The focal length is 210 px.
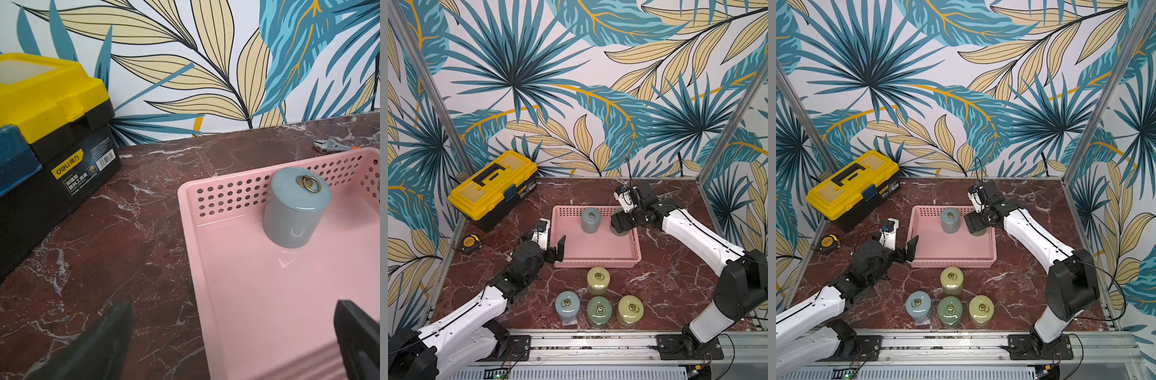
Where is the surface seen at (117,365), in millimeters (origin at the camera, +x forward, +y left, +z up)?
(91, 27, -64)

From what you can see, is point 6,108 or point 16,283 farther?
point 16,283

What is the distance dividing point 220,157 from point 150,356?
343 millimetres

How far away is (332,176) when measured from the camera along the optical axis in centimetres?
33.0

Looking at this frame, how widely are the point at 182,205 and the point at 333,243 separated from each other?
234 mm

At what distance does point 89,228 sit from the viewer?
37.2cm

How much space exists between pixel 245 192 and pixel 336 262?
0.16 m

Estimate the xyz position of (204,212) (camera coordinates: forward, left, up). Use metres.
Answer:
(0.327, -0.025, -0.031)

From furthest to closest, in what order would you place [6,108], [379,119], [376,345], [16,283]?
[379,119] > [16,283] > [6,108] > [376,345]

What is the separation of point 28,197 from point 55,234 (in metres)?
0.07

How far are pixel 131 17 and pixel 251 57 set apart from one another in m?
0.25

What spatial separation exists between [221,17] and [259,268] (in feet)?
1.47

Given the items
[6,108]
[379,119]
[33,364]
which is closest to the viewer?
[33,364]

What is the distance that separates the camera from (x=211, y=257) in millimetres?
302

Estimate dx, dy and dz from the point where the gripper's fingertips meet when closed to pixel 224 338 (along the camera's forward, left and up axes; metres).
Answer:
(0.141, -0.020, -0.105)

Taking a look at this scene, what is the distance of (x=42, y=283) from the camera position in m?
0.32

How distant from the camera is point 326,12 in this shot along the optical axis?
429 millimetres

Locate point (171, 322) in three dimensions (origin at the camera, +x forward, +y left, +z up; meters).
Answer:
(0.259, 0.019, -0.144)

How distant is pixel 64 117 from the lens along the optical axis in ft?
1.07

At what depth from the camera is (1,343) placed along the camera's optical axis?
0.904 feet

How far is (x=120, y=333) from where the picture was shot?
0.306 feet

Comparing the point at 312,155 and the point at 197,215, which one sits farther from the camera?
the point at 312,155

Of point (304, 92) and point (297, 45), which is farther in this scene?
point (304, 92)

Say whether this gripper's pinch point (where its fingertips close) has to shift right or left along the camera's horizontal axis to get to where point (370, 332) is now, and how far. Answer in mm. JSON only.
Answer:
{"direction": "right", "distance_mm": 41}

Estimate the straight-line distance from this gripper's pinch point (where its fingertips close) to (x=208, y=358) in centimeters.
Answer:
9.5

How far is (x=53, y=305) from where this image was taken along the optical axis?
29.6cm

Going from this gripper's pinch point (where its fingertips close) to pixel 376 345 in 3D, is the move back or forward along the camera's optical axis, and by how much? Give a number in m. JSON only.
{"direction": "back", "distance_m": 0.035}
